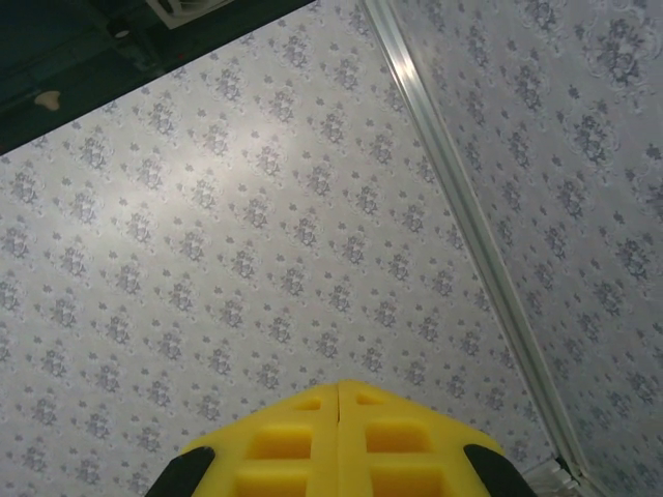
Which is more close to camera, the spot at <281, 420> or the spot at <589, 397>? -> The spot at <281, 420>.
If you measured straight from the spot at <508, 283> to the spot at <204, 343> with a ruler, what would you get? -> 0.528 m.
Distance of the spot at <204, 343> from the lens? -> 0.681 m.
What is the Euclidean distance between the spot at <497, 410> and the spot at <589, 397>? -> 0.187 m.
